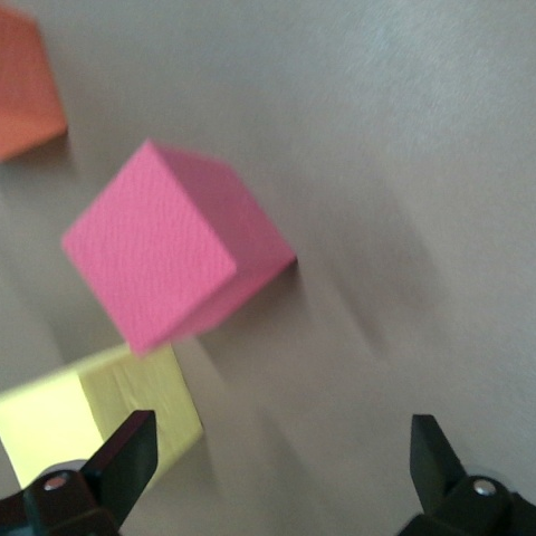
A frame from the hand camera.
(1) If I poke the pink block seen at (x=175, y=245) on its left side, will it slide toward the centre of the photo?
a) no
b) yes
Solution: b
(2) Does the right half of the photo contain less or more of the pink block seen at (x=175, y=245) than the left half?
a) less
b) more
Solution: a
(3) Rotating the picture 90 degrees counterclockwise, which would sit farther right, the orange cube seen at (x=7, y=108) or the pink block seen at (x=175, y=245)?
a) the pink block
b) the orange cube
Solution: a
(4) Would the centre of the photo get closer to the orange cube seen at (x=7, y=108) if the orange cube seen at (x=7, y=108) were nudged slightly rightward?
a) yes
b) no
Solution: a
